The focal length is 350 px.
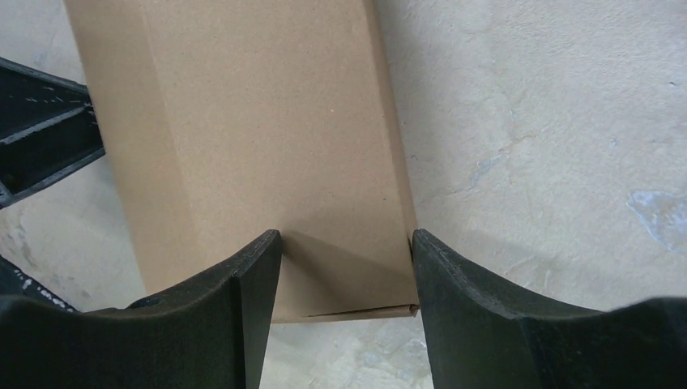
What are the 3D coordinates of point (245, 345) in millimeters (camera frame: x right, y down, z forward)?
(-29, 40, 96)

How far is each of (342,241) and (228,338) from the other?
0.071 m

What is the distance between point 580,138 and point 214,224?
0.175 metres

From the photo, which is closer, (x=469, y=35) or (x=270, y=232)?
(x=270, y=232)

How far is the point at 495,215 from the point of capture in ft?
0.594

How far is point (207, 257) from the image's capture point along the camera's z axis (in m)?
0.162

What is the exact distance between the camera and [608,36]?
6.18 inches

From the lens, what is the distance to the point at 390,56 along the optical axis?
7.39 inches

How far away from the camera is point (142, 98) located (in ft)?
0.520

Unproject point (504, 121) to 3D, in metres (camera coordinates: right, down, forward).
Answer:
(0.077, -0.039, 0.174)

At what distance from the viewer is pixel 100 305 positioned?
0.923 ft

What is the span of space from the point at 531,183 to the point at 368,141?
0.296ft

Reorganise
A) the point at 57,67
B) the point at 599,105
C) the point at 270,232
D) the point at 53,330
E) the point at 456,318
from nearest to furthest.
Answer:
the point at 53,330 → the point at 456,318 → the point at 270,232 → the point at 599,105 → the point at 57,67

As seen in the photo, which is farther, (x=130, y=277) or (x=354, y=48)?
(x=130, y=277)

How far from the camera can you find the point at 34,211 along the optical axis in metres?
0.293

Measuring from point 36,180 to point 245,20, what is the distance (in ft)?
0.405

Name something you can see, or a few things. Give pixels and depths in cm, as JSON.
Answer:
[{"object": "box", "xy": [243, 121], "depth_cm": 14.9}]

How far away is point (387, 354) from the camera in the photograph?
208 mm
